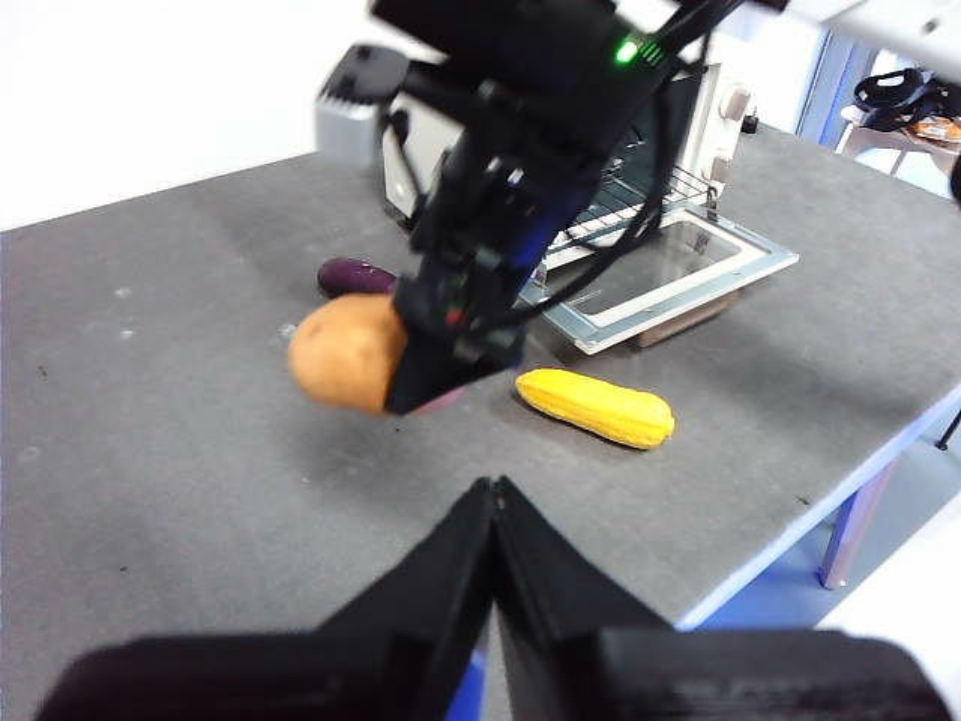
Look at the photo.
### how far forward must the claw go to be level with the yellow corn cob
In meters, please.
0.386 m

### quick check: the yellow corn cob left or right of the tool tip
right

